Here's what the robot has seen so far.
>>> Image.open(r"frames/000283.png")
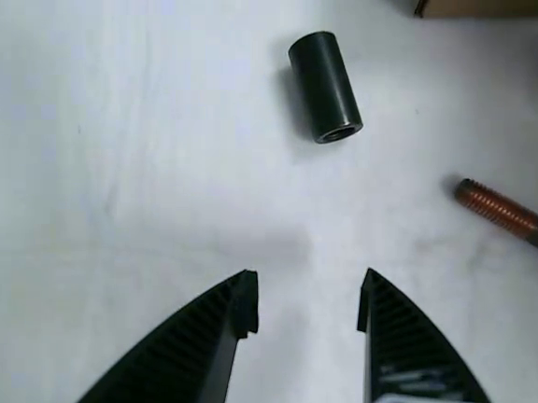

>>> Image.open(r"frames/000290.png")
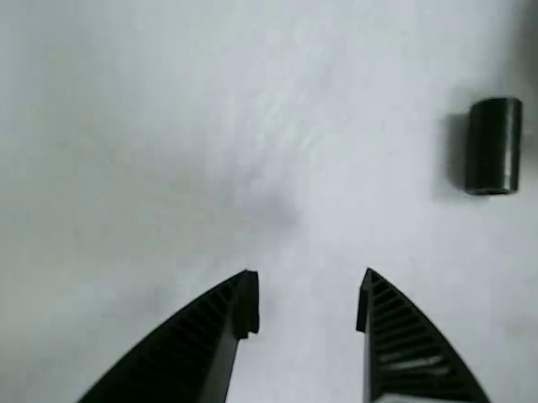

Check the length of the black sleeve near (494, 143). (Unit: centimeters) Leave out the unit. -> 3.7
